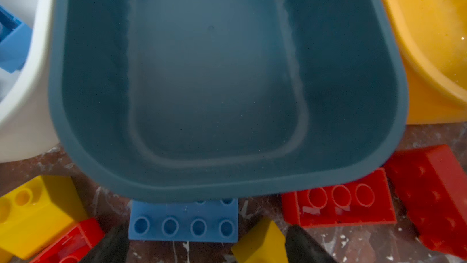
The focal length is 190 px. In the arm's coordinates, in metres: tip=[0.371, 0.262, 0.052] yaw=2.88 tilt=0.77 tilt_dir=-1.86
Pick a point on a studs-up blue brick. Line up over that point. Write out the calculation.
Studs-up blue brick: at (206, 220)
Going straight down, the gripper lands at: (204, 225)
Gap right in the picture ≈ 0.001 m
Gap up in the picture ≈ 0.002 m
Picture right, in the arm's axes = (cos(yaw), sin(yaw)) = (cos(2.88), sin(2.88)) = (-0.966, 0.259)
Picture up, in the arm's axes = (-sin(yaw), cos(yaw)) = (-0.259, -0.966)
Move = gap right · picture right + gap up · picture up = 0.001 · (-0.966, 0.259) + 0.002 · (-0.259, -0.966) = (-0.001, -0.002) m
Goal = tip + move = (0.371, 0.262) + (-0.001, -0.002) = (0.370, 0.260) m
Distance to move = √((-0.001)² + (-0.002)²) = 0.002 m
Lined up before moving (within 0.02 m)? 0.002 < 0.02, so yes
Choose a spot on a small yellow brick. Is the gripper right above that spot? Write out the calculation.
Small yellow brick: at (258, 251)
Going straight down, the gripper lands at: (204, 225)
Gap right in the picture ≈ 0.030 m
Gap up in the picture ≈ -0.011 m
Picture right, in the arm's axes = (cos(yaw), sin(yaw)) = (cos(2.88), sin(2.88)) = (-0.966, 0.259)
Picture up, in the arm's axes = (-sin(yaw), cos(yaw)) = (-0.259, -0.966)
Move = gap right · picture right + gap up · picture up = 0.030 · (-0.966, 0.259) + (-0.011) · (-0.259, -0.966) = (-0.026, 0.018) m
Goal = tip + move = (0.371, 0.262) + (-0.026, 0.018) = (0.345, 0.280) m
Distance to move = √((-0.026)² + 0.018²) = 0.032 m
Lined up (within 0.02 m)? 0.032 ≥ 0.02, so no
